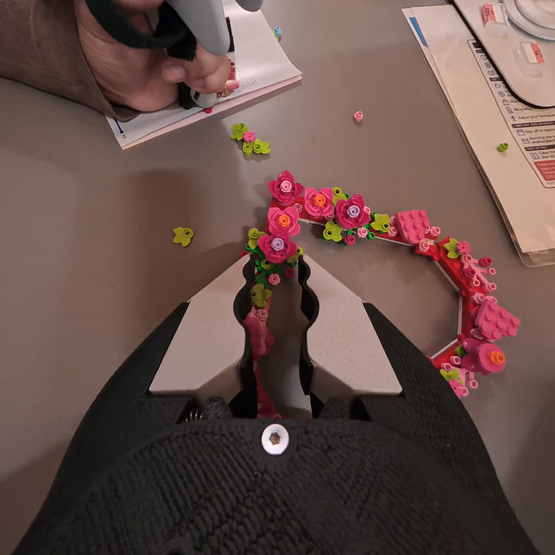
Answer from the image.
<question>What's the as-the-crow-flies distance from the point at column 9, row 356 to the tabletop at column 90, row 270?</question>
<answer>About 6.7 centimetres, straight-line.</answer>
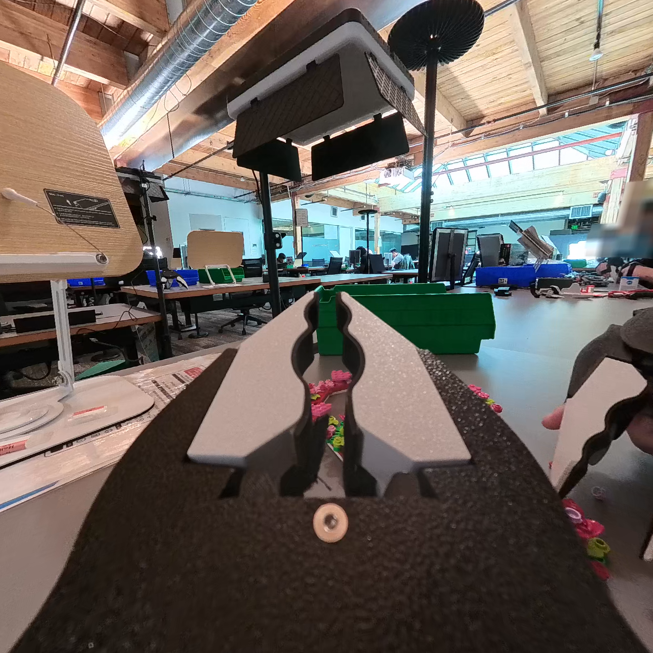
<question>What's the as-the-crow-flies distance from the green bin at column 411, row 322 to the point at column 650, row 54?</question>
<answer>About 635.3 centimetres, straight-line.</answer>
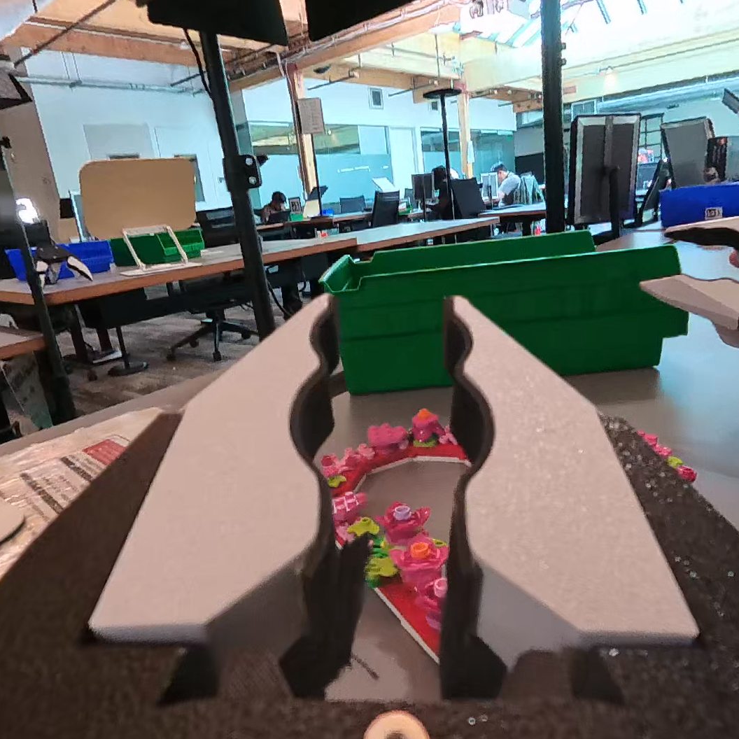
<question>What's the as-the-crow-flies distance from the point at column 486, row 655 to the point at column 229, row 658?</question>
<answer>About 15.9 centimetres, straight-line.</answer>
